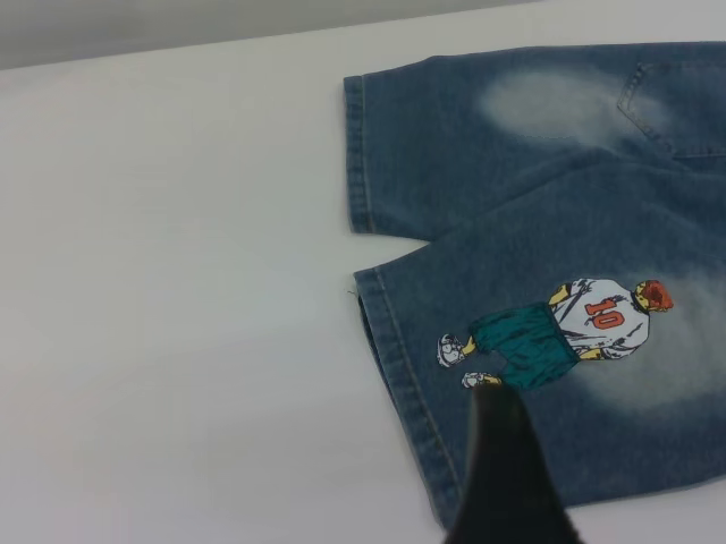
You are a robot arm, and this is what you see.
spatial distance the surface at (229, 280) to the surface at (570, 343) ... 25 centimetres.
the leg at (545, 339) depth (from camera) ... 47 centimetres.
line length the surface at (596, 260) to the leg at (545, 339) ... 8 centimetres.
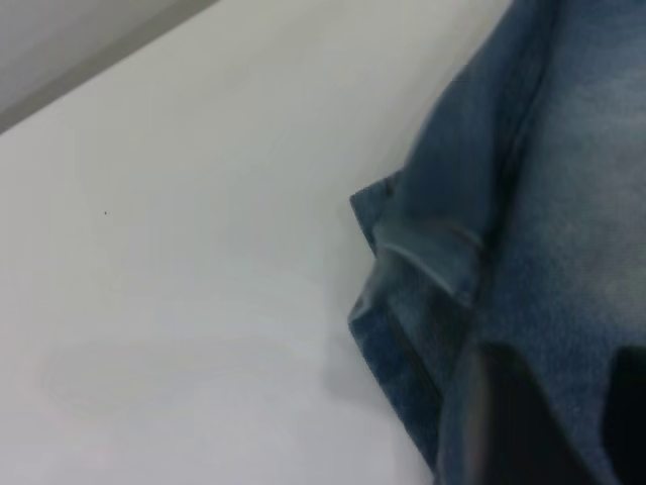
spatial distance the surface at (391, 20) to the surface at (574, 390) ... 15 centimetres.
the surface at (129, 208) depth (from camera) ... 27 centimetres.
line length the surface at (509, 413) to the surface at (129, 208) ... 21 centimetres.
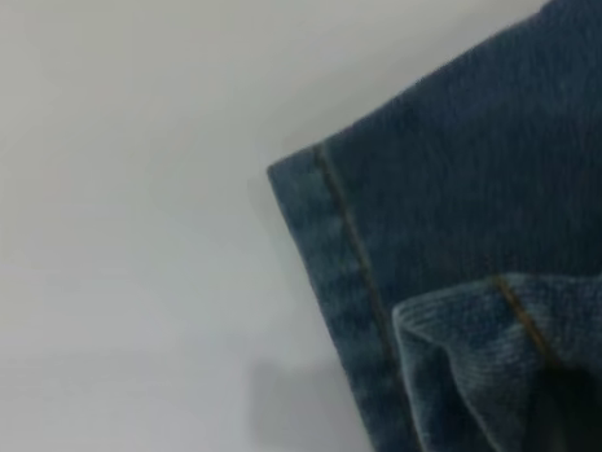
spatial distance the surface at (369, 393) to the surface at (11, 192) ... 13 centimetres.
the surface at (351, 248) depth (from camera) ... 21 centimetres.
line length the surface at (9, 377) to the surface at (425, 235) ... 14 centimetres.
